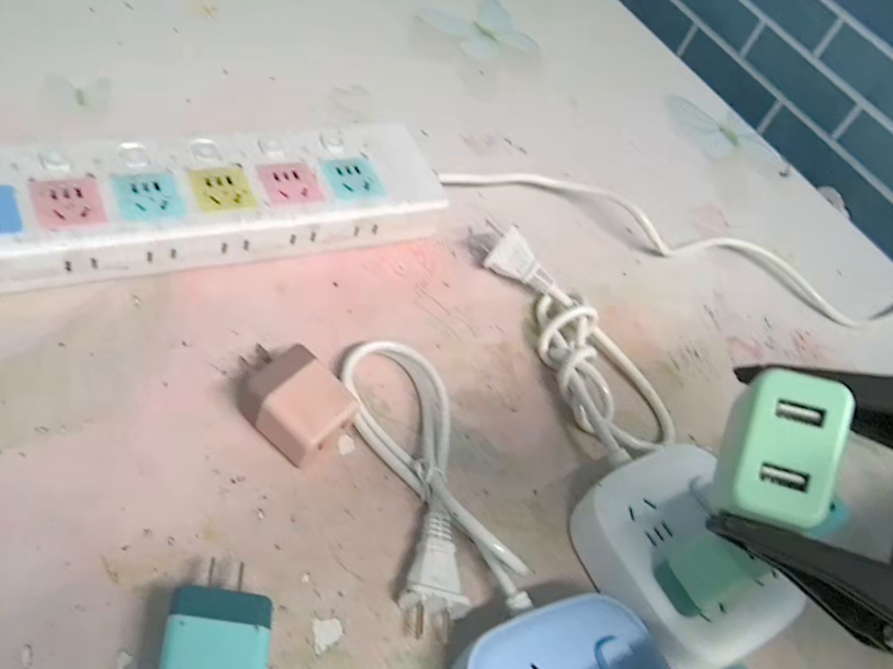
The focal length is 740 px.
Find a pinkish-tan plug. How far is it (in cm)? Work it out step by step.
Position in the image: (294, 401)
Endpoints: (260, 367), (332, 439)
Span in the image = √((332 - 260)² + (439 - 367)²) = 102 px
Real span ≈ 4.8 cm
Depth = focal length × real span / span in the image = 740 × 4.8 / 102 = 34.8 cm
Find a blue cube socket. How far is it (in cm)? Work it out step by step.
Position in the image: (214, 653)
Endpoints: (163, 649), (267, 664)
Span in the image = √((267 - 163)² + (664 - 649)²) = 105 px
Real span ≈ 4.0 cm
Depth = focal length × real span / span in the image = 740 × 4.0 / 105 = 28.2 cm
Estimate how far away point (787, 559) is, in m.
0.216
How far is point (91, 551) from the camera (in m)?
0.318
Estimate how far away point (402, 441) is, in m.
0.391
